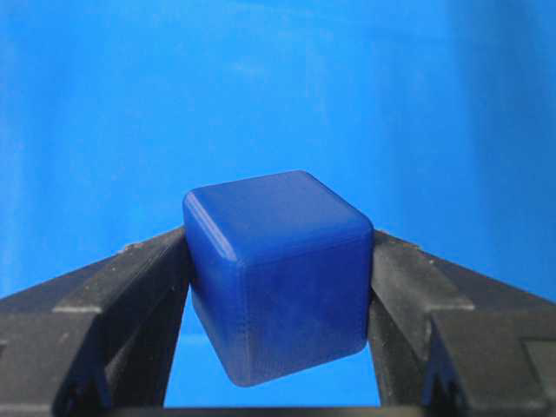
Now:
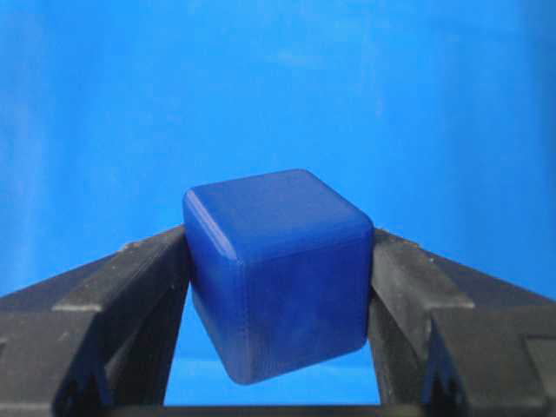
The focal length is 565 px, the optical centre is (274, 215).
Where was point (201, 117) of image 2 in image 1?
[165, 124]
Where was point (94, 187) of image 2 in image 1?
[71, 190]
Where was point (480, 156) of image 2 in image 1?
[419, 148]
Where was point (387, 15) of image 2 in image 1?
[329, 25]
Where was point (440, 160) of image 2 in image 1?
[383, 153]
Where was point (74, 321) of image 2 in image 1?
on the gripper
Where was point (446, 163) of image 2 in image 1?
[389, 155]
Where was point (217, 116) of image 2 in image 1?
[180, 122]
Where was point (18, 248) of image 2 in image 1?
[4, 248]
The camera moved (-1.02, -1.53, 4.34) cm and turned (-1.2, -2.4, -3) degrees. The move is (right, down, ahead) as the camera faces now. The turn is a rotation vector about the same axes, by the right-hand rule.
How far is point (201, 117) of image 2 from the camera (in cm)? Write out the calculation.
Match in image 1: (165, 124)
Lens distortion: small
Without the rotation = (165, 124) rotated by (1.2, 2.4, 3) degrees = (194, 108)
Disparity in y = 108 − 117 = -9 px, too small to triangulate
Depth by eye ≈ 39.1 cm
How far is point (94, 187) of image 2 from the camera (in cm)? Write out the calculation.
Match in image 1: (71, 190)
Lens distortion: small
Without the rotation = (71, 190) rotated by (1.2, 2.4, 3) degrees = (99, 169)
Disparity in y = 169 − 187 = -18 px
Pixels from centre = 169 − 215 = -46 px
Depth = (focal length × move down − pixels from centre × move ahead) ÷ disparity = (565 × (-1.53) − (-46) × 4.34) ÷ (-18) = (-864.45 − (-199.64)) ÷ (-18) = -664.81 ÷ (-18) = 36.9 cm
